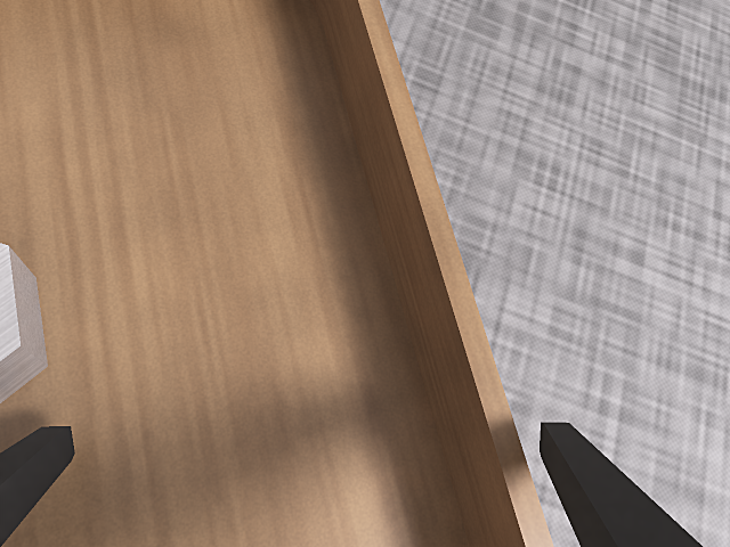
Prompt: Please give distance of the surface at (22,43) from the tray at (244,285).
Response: 0.092 m.

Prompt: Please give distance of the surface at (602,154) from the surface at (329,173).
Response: 0.093 m.

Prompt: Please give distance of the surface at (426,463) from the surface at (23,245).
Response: 0.112 m.

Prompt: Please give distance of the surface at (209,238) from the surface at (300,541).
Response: 0.078 m.

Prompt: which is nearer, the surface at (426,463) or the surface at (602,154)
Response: The surface at (426,463).

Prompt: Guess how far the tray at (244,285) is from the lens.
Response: 0.157 m.

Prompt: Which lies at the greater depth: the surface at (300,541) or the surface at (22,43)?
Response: The surface at (22,43).

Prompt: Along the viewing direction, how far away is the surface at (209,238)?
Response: 0.160 m.

